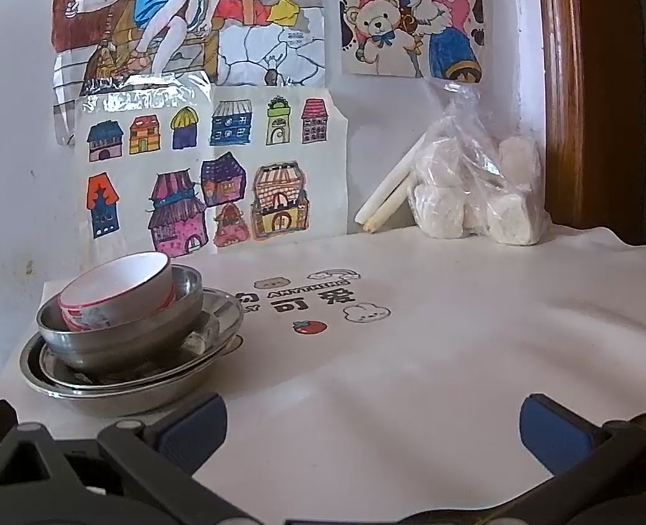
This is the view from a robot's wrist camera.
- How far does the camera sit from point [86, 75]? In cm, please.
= 49
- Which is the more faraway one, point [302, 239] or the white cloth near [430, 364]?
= point [302, 239]
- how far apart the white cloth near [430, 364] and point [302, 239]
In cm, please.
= 37
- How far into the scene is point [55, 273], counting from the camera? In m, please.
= 0.53
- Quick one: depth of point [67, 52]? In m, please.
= 0.47
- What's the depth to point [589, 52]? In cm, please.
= 59
